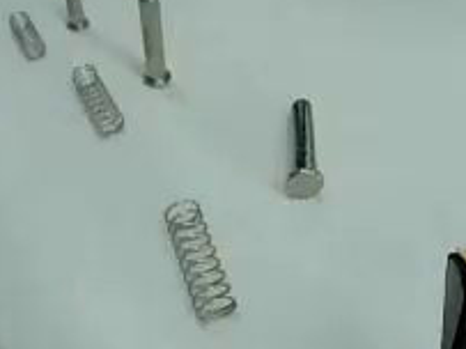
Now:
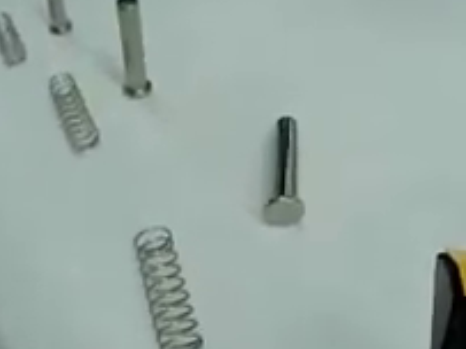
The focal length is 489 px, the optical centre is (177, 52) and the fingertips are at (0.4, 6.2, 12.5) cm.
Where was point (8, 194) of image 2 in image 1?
[34, 180]
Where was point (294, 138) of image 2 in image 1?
[310, 120]
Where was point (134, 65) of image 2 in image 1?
[154, 55]
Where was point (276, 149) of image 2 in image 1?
[293, 129]
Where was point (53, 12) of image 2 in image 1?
[71, 10]
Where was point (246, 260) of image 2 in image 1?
[272, 229]
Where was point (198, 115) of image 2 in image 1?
[217, 101]
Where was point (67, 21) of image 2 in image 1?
[84, 19]
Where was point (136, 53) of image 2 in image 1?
[156, 44]
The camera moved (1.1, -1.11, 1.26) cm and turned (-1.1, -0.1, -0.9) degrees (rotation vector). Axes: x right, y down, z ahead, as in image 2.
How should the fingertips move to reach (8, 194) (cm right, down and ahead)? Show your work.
In image 1: (34, 180)
Lens distortion: too large to triangulate
Depth ≈ 21.6 cm
Right of the camera ≈ -8.1 cm
Down from the camera ≈ 6.8 cm
Offset = (right, down, depth) - fingertips = (-8.1, 6.8, 21.6) - (0.4, 6.2, 12.5) = (-8.5, 0.6, 9.1) cm
Is that point where the fingertips would close? no
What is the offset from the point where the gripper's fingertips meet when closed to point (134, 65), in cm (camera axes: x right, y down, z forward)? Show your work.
In image 1: (154, 55)
Lens distortion: small
Without the rotation = (154, 55) rotated by (1.1, 0.1, 0.9) degrees = (155, 45)
Shift in x = 155 - 134 = 21 px
Pixels from centre = 155 - 177 = -22 px
Depth = (focal length · move right - pixels from centre · move ahead) / shift = (489 · 1.1 - (-22) · 1.26) / 21 = (537.9 - (-27.72)) / 21 = 565.62 / 21 = 26.9 cm
Right of the camera = (x - centre x) · depth / focal length = (134 - 177) · 26.9 / 489 = -2.4 cm
Down from the camera = (y - centre y) · depth / focal length = (65 - 52) · 26.9 / 489 = 0.7 cm
Offset = (right, down, depth) - fingertips = (-2.4, 0.7, 26.9) - (0.4, 6.2, 12.5) = (-2.8, -5.5, 14.4) cm
Is that point where the fingertips would close? no
